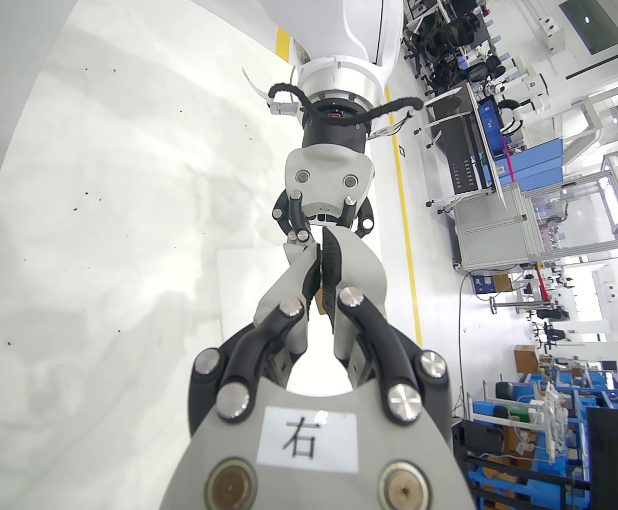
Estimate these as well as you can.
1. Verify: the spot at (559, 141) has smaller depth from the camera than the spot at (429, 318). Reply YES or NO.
NO
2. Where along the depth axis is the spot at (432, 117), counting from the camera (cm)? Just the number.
372
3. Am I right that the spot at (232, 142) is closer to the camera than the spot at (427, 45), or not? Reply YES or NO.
YES
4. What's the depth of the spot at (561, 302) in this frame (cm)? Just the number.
484
